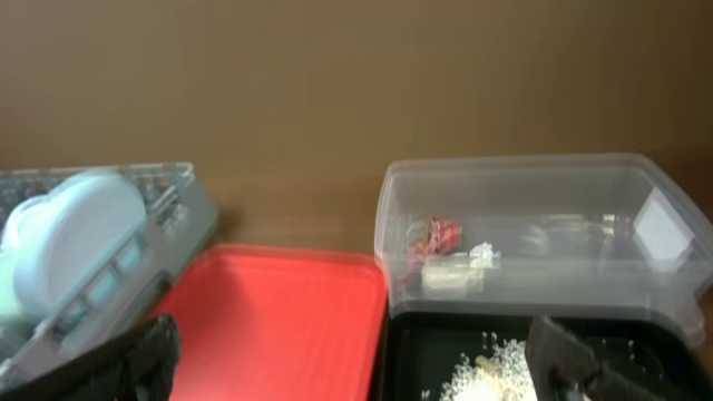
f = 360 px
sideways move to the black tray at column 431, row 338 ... Right 8.5 centimeters
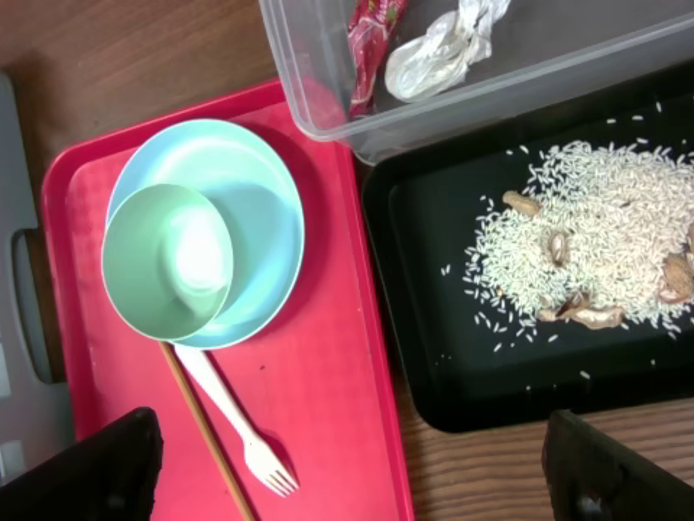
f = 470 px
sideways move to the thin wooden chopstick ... Left 11.6 centimeters
